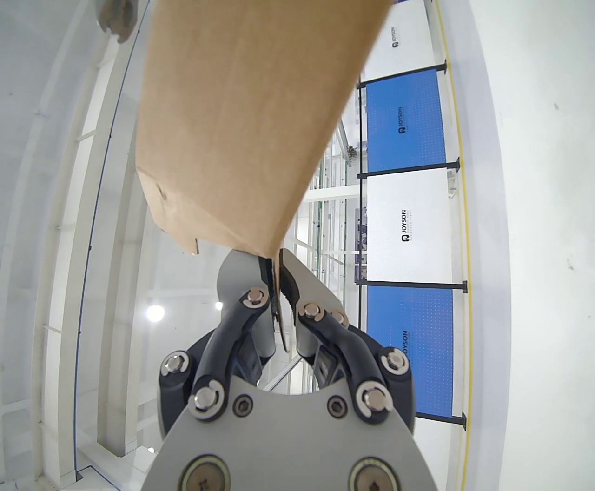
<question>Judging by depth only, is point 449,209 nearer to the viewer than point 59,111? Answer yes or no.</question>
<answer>yes</answer>
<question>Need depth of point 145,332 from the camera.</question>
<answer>Estimated at 16.8 feet.</answer>
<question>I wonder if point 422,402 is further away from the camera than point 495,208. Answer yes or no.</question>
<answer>yes</answer>
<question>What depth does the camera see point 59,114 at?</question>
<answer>It's 13.6 feet away.</answer>
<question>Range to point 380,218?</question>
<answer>Approximately 8.8 feet.</answer>
